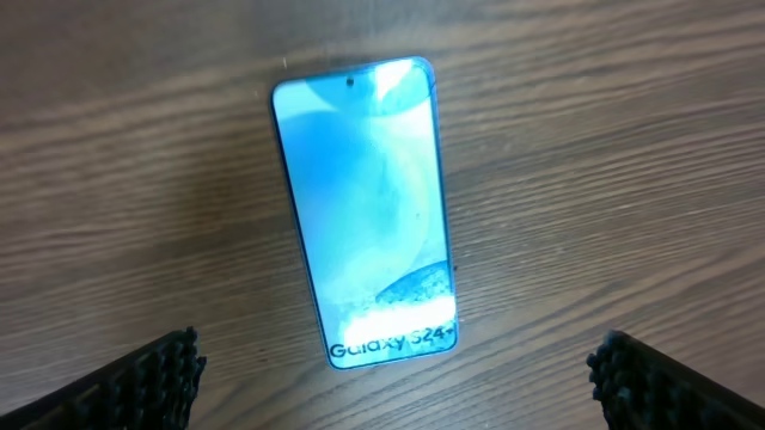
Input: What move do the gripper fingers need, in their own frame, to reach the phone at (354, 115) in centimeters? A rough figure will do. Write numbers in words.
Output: one centimetre left; three centimetres up; eleven centimetres forward
